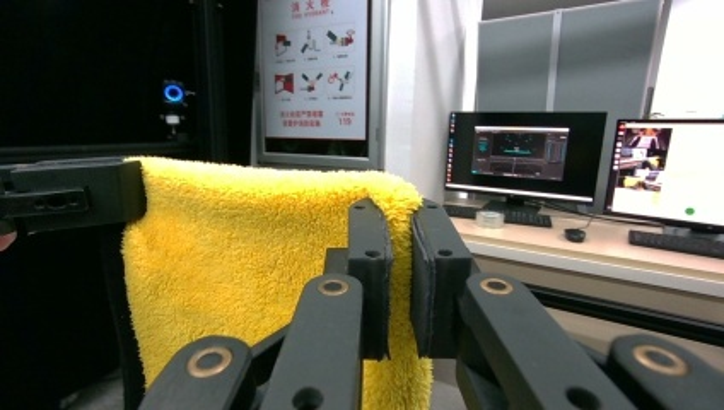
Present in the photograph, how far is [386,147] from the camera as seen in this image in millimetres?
1395

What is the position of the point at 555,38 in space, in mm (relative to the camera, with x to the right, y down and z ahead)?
(847, -724, 1604)

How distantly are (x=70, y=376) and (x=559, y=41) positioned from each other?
2.441 metres

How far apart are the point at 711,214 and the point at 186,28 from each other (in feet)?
6.546

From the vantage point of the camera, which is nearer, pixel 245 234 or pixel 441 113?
pixel 245 234

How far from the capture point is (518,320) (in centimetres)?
6.0

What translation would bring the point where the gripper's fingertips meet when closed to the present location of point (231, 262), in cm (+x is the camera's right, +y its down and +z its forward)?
(-6.3, 1.7, 4.2)

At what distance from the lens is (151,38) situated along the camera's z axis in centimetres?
132.9

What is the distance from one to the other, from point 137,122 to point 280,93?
0.559 metres

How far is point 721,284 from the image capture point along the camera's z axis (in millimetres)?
973

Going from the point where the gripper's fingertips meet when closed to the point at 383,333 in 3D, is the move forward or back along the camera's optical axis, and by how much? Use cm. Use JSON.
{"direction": "back", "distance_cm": 3.3}

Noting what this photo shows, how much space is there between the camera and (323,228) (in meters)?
0.131

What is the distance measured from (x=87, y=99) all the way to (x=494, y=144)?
5.011 feet

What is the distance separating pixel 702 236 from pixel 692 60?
60.71 inches

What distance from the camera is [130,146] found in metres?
1.265

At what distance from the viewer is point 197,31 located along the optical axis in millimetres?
1355

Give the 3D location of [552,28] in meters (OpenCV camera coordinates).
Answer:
(0.831, -0.768, 1.603)

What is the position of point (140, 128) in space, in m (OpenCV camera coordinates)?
(-0.800, -0.275, 1.339)

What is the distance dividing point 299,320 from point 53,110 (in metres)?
1.432

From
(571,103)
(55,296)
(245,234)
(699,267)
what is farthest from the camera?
(571,103)

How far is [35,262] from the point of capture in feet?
4.226

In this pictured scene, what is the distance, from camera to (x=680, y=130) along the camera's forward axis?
1.239 m

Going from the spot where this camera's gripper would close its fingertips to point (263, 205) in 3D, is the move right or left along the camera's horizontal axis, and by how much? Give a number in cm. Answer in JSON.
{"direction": "left", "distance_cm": 4.4}

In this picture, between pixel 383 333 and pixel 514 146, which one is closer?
pixel 383 333

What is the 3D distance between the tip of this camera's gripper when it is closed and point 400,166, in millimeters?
1283

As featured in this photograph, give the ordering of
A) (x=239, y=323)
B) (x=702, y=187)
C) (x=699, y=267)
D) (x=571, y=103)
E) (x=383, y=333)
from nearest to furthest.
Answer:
(x=383, y=333) < (x=239, y=323) < (x=699, y=267) < (x=702, y=187) < (x=571, y=103)

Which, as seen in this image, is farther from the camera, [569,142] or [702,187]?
[569,142]
